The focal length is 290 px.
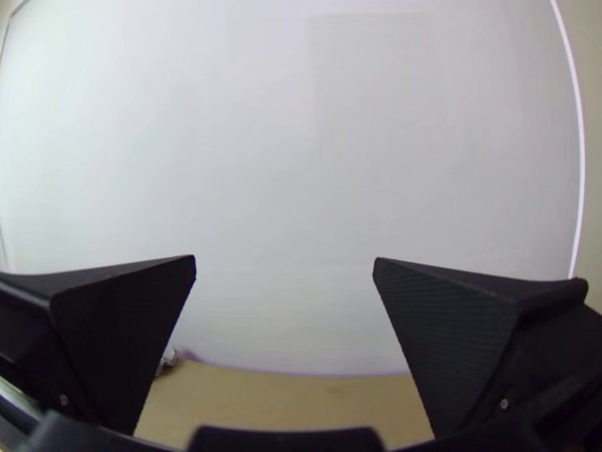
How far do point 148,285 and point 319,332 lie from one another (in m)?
0.520

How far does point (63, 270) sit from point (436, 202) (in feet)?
3.087

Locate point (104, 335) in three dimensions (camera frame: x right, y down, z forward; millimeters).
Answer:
(-46, 28, 53)

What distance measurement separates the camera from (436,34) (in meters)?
0.386

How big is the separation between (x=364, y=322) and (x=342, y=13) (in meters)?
0.573

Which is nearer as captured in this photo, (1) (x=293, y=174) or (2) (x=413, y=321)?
(2) (x=413, y=321)

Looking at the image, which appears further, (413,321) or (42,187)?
(42,187)

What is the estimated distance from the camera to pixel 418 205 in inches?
18.68

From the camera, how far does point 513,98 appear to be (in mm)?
402

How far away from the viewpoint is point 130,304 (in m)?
0.064

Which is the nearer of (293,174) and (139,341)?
(139,341)

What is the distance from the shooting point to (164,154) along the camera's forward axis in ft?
1.646

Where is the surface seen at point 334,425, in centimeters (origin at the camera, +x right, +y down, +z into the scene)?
(6.0, 33.7, 39.4)

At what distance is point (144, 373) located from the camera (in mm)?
67

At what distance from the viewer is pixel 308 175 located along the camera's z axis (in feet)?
1.583

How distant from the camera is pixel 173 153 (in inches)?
19.66

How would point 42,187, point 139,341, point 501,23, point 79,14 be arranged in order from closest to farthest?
1. point 139,341
2. point 501,23
3. point 79,14
4. point 42,187

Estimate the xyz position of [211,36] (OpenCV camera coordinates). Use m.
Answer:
(-0.166, -0.349, 0.430)

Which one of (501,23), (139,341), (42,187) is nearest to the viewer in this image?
(139,341)

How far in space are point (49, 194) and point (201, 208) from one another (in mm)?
512

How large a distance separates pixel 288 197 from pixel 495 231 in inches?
16.10

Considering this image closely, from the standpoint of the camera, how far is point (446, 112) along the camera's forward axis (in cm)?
42.7

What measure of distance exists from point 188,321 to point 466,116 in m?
0.695
